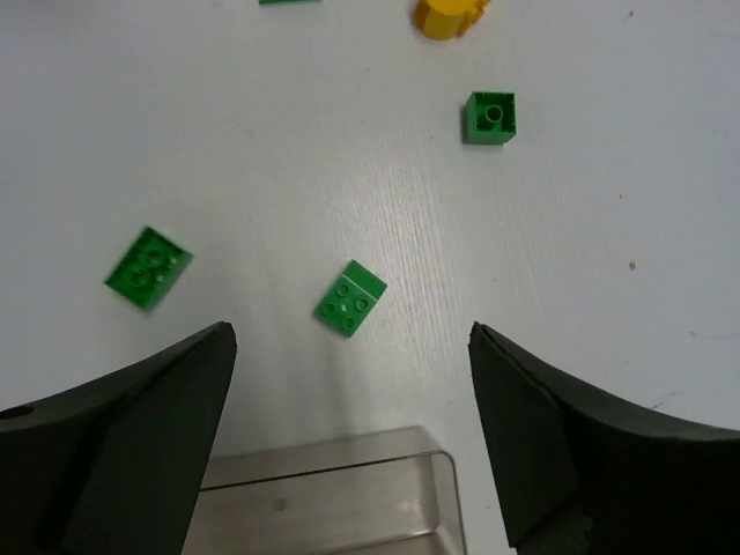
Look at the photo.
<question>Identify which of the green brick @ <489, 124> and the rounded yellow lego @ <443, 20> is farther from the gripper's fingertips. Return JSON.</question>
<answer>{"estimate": "rounded yellow lego"}</answer>
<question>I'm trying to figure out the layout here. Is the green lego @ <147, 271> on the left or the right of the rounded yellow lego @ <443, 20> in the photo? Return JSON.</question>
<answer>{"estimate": "left"}</answer>
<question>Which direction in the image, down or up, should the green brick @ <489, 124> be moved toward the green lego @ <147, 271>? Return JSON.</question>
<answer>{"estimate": "down"}</answer>
